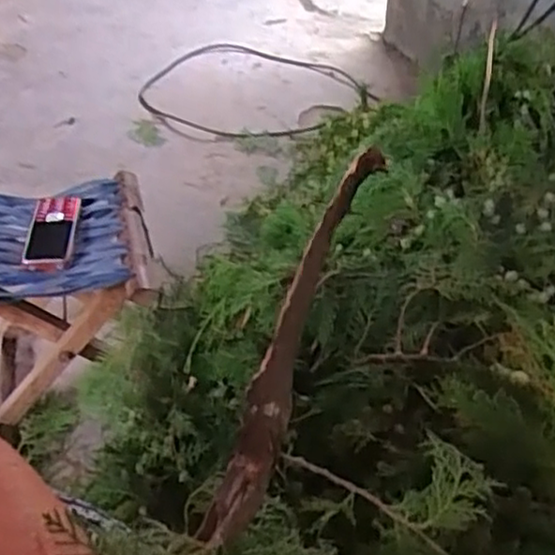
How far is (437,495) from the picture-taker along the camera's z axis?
13.72 inches

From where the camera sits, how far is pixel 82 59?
5.373ft

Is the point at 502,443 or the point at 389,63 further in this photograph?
the point at 389,63

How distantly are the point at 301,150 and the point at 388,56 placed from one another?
515 mm

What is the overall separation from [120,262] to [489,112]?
549 millimetres

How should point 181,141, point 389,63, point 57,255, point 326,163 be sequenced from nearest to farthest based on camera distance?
point 57,255
point 326,163
point 181,141
point 389,63

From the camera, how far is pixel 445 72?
40.87 inches

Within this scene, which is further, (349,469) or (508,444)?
(349,469)

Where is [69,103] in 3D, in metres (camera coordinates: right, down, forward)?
(-0.456, -0.382, 1.480)

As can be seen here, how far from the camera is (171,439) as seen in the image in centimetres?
84.5

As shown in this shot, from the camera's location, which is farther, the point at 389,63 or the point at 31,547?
the point at 389,63

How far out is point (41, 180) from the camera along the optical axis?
1273 mm

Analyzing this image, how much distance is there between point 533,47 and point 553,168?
18.3 centimetres

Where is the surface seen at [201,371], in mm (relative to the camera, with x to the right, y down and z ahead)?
(-93, 114, 818)

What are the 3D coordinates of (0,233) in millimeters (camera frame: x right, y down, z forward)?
(-334, -53, 816)

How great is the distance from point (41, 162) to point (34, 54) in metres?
0.503

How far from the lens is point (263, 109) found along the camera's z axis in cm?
147.9

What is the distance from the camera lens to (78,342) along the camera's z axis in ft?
2.829

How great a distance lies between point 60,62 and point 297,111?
1.962ft

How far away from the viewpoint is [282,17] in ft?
5.873

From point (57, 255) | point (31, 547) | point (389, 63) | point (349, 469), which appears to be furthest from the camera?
point (389, 63)

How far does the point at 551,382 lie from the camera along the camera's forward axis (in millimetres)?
484

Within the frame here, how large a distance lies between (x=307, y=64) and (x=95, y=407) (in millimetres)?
1091
